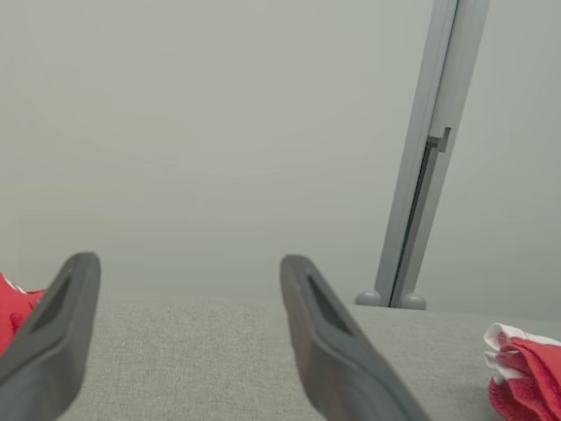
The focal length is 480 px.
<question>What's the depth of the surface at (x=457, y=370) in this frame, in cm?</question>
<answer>Approx. 37.7 centimetres</answer>
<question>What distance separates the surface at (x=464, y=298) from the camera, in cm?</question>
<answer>Approx. 79.6 centimetres</answer>
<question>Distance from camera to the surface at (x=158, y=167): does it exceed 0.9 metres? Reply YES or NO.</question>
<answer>NO</answer>
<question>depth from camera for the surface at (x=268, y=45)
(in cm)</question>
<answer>Approx. 64.8 centimetres</answer>
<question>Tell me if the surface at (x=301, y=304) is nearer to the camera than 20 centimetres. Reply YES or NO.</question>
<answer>YES</answer>
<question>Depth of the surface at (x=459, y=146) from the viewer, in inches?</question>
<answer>Approx. 28.2 inches</answer>
